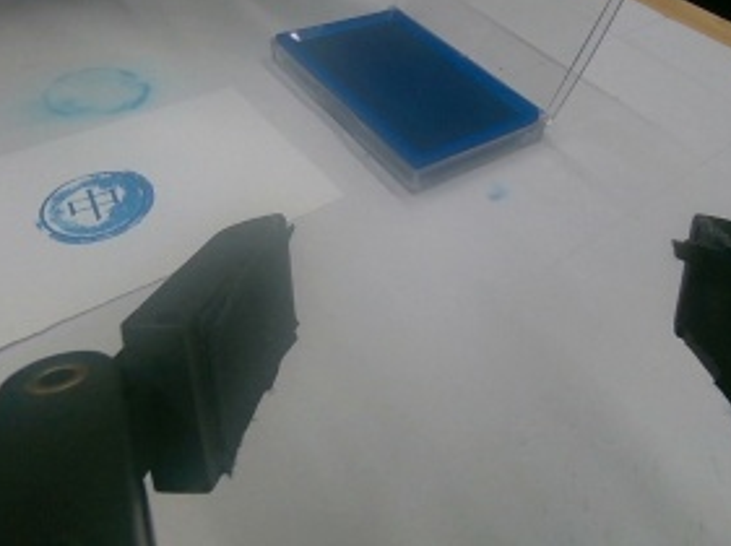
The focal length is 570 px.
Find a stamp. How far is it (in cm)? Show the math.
Location: (100, 204)
Opposite edges: (40, 208), (149, 208)
Size in pixels = 149 - 40 = 109 px
Actual size ≈ 4.2 cm
Distance = focal length × actual size / size in pixels = 570 × 4.2 / 109 = 22.0 cm
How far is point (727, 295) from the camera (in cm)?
8.8
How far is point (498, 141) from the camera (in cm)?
27.7
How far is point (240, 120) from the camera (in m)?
0.282
